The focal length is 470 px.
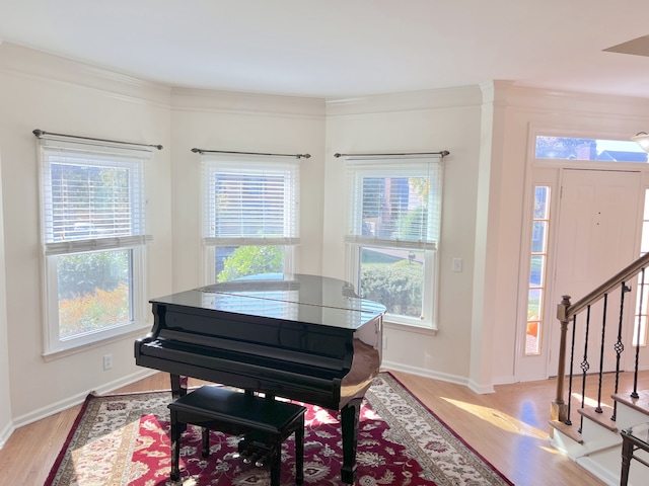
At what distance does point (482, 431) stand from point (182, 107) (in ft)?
12.1

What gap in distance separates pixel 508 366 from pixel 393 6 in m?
3.25

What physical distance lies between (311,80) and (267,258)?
5.74 ft

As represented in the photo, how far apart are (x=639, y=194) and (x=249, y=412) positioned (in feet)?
13.6

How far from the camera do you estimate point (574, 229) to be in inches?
169

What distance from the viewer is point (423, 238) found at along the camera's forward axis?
425 cm

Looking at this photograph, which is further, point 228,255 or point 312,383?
point 228,255

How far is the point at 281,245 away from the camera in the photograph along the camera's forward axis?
4.61 m

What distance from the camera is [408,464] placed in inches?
112

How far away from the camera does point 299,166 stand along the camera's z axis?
461 centimetres

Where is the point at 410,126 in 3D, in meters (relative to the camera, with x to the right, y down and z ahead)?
(0.78, -1.07, 4.25)

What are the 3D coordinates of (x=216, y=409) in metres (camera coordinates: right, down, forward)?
(-0.57, 0.88, 2.45)

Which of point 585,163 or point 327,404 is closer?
point 327,404

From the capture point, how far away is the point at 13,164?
3141mm

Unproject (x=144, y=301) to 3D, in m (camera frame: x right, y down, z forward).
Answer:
(-1.60, 0.52, 4.14)

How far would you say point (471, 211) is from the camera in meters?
4.07

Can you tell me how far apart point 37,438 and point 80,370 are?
25.6 inches

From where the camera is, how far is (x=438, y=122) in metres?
4.13

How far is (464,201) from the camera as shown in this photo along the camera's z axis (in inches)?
161

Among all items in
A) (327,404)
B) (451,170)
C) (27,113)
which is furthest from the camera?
(451,170)

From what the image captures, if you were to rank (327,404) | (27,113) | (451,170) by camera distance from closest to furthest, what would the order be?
(327,404)
(27,113)
(451,170)

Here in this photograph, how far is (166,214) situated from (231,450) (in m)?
2.27
